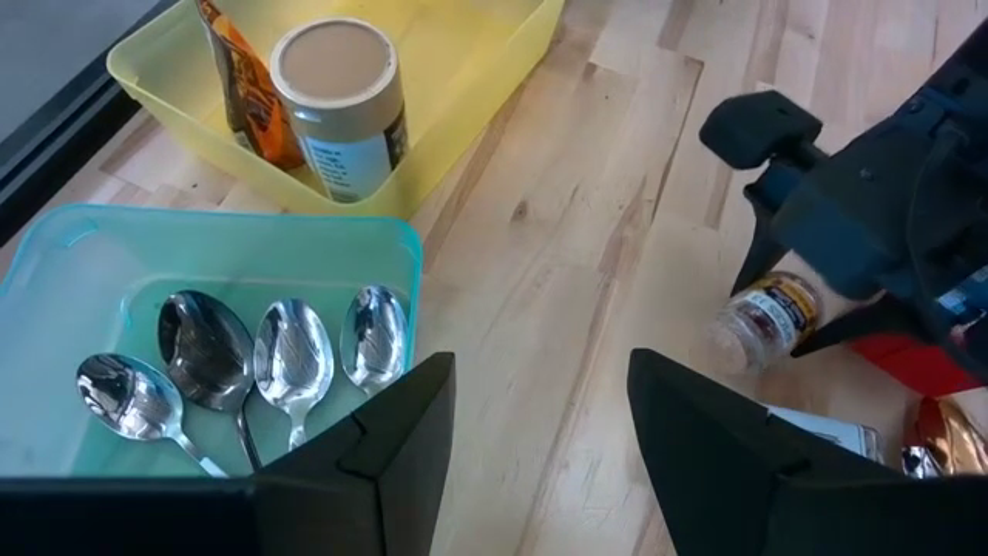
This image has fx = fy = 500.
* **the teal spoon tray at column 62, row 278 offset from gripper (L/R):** 233mm to the left
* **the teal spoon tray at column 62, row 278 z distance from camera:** 252mm
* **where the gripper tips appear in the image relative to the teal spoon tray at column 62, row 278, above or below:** below
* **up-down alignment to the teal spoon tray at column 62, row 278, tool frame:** 29mm down
